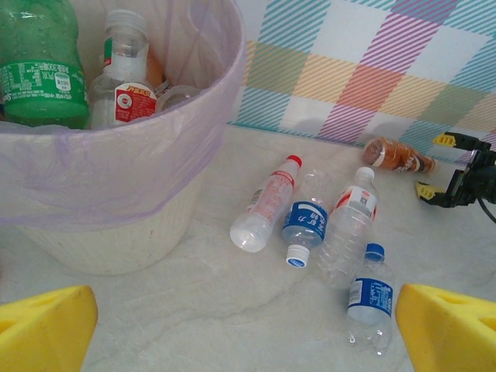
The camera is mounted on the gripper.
Question: From the wrist camera, does the green bottle at [43, 70] show up left or right of the gripper? Answer in a sentence.
Answer: To line up with the green bottle at [43, 70], the gripper must shift left.

Question: From the wrist camera, does the bin at [116, 225] show up left or right of the gripper? Answer in a sentence.
Answer: To line up with the bin at [116, 225], the gripper must shift left.

Question: Measure how far the green bottle at [43, 70] sits above or below the gripper's centerline in the wrist view. Answer in a sentence.
Answer: For the arm to point straight at the green bottle at [43, 70], its up/down shift in the gripper's own frame is 52 mm up.

